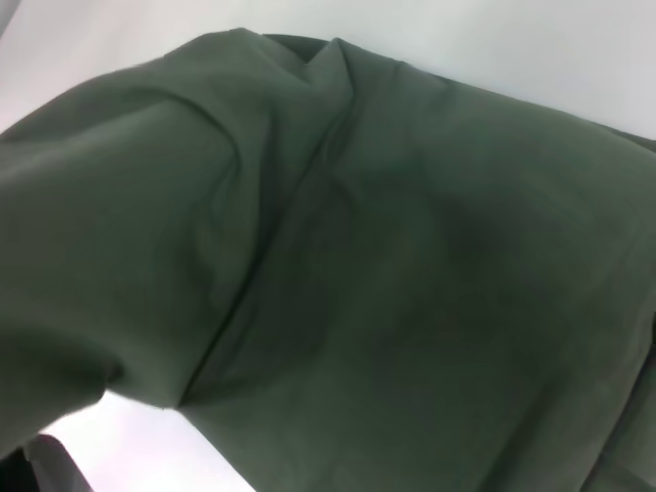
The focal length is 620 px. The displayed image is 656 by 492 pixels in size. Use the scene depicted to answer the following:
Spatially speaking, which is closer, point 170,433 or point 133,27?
point 170,433

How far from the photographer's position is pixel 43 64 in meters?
0.670

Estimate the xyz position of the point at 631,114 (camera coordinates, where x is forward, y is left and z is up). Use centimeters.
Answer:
(29.1, -13.8, 6.2)

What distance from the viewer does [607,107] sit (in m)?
0.298

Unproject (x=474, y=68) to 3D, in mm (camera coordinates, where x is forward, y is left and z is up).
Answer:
(346, -77, 100)

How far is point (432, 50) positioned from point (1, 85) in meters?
0.562

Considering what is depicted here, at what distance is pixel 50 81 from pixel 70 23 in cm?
6.9

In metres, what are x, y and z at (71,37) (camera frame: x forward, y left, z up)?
(0.651, 0.273, 0.219)

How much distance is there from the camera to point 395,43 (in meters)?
0.382

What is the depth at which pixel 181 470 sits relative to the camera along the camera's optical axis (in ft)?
1.242

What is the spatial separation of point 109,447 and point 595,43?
38.1cm

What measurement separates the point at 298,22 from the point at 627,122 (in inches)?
9.46

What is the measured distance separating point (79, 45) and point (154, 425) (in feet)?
1.376

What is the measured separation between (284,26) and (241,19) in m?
0.060

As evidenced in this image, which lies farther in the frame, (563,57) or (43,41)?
(43,41)

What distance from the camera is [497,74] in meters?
0.337

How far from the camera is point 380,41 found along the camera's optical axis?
1.277ft

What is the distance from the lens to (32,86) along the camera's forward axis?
0.667 meters

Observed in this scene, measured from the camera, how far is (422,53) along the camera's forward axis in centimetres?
36.8

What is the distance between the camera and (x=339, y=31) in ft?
1.352

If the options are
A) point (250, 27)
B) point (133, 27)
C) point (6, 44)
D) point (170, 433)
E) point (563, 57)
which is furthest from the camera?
point (6, 44)

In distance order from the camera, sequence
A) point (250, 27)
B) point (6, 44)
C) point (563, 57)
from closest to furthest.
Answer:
point (563, 57) < point (250, 27) < point (6, 44)
